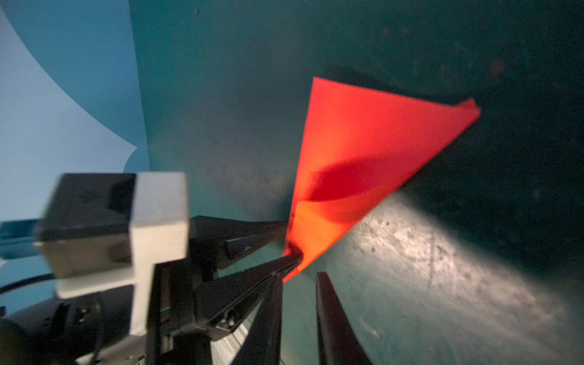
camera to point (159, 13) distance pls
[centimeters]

The distance between the lens and point (159, 13) is 34.8 cm.

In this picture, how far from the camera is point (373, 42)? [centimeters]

From the lens, point (373, 42) is about 11.8 cm away.

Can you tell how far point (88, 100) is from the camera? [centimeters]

In this image, the depth of point (88, 100) is roughly 47.4 cm.

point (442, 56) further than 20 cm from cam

No

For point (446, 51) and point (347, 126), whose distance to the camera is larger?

Comparing point (347, 126) and point (446, 51), the more distant object is point (347, 126).

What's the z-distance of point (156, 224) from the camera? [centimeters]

Relative to the camera, point (156, 224) sits at a depth of 8.1 cm.

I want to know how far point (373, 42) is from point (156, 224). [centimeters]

Measured in 3D, the distance from point (373, 42) to point (156, 224) is 13.9 cm.

